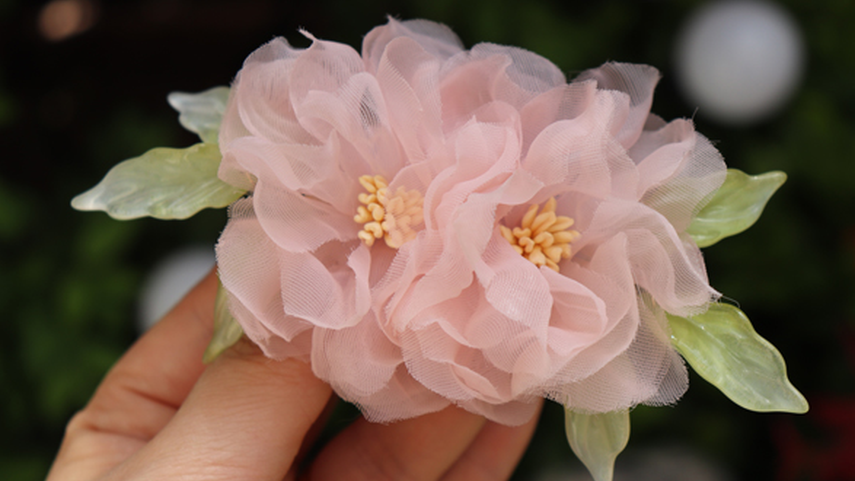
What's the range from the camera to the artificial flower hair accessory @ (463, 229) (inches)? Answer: 7.0
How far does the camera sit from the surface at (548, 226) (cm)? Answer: 18.8
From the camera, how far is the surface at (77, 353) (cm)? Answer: 30.2
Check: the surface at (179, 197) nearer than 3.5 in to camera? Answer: no
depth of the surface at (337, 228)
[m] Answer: 0.191
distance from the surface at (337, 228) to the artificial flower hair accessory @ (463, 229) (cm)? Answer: 2.6
